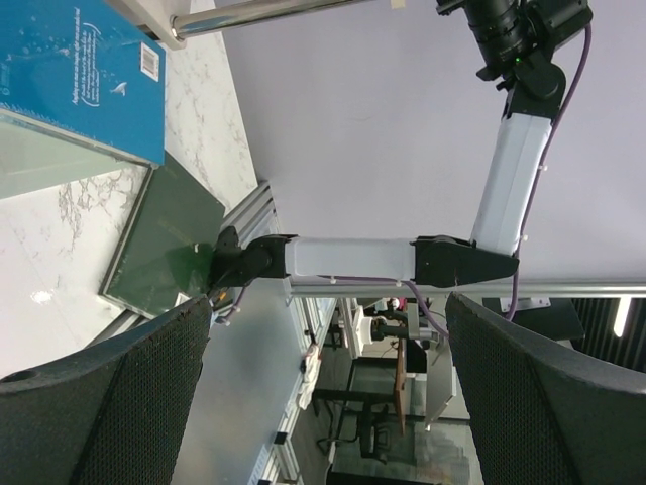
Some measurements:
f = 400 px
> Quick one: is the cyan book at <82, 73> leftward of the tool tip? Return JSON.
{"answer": true}
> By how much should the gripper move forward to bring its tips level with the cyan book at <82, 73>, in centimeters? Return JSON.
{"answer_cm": 28.8}
